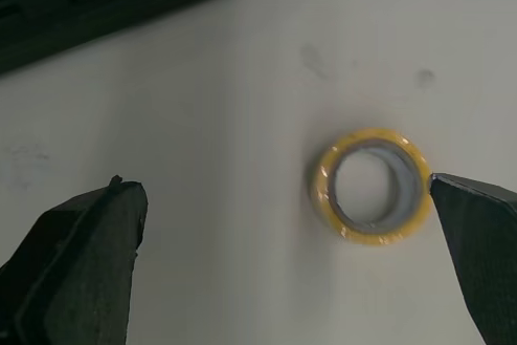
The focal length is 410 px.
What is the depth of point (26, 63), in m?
0.165
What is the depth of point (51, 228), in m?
0.067
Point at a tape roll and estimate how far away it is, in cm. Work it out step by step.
Location: (411, 203)
Edges: (332, 145), (415, 229)
Size in the image = √((415 − 332)² + (229 − 145)²) = 118 px
Actual size ≈ 4.4 cm
Depth = focal length × actual size ÷ size in the image = 410 × 4.4 ÷ 118 = 15.3 cm
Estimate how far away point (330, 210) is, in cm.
15.7
